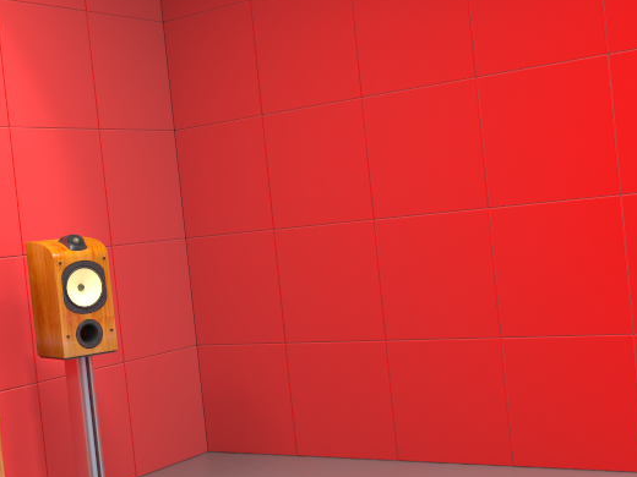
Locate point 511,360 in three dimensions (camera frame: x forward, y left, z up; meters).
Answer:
(4.19, -0.73, -0.47)

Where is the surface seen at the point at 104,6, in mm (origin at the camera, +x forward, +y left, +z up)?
(4658, 921, 1000)

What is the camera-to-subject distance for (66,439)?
4.27 metres

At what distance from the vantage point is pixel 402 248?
440 centimetres

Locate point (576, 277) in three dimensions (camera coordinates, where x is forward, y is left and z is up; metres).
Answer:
(4.03, -0.94, -0.14)

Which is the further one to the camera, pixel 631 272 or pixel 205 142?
pixel 205 142

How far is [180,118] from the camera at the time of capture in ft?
16.3

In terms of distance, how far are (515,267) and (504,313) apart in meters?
0.18

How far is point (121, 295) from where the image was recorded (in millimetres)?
4605

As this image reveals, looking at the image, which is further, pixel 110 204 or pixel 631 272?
pixel 110 204

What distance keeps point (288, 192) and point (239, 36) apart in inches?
28.6

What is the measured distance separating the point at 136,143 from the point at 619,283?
6.96 ft

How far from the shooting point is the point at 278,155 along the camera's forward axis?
4690mm

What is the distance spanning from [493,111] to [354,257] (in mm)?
837

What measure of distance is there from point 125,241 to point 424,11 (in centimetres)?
158

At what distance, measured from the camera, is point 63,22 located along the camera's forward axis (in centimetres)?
444

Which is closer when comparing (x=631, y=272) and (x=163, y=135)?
(x=631, y=272)

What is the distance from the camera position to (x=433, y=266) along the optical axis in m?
4.33

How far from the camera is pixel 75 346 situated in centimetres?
363

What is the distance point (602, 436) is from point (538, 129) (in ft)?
3.77

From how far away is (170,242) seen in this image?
491 cm

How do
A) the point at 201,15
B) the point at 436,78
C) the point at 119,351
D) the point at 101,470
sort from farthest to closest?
the point at 201,15, the point at 119,351, the point at 436,78, the point at 101,470

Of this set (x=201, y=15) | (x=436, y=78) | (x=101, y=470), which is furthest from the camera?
(x=201, y=15)
